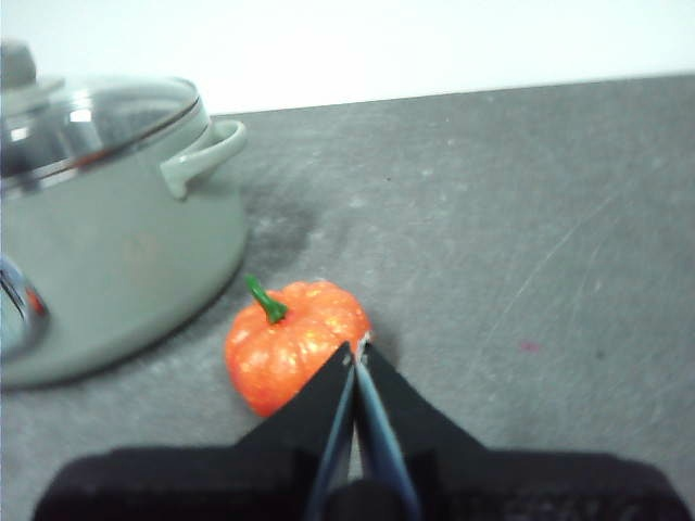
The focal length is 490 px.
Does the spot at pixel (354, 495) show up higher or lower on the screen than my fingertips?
In the 2D image, the spot at pixel (354, 495) appears lower than the fingertips.

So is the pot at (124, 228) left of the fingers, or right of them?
Left!

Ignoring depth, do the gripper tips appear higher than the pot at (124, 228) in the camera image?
No.

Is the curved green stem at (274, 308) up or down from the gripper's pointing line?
The gripper should go down.

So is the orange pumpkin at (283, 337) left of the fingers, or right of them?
Left!

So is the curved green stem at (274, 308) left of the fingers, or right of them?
Left!

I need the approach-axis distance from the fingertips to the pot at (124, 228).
Roughly 16.0 centimetres.

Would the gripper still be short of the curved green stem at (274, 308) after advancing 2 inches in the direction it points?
yes

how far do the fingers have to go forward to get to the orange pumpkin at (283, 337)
About 10.7 centimetres along the axis.

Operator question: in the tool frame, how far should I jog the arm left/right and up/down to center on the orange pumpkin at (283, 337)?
Move the gripper 3.7 centimetres left and 5.7 centimetres down.

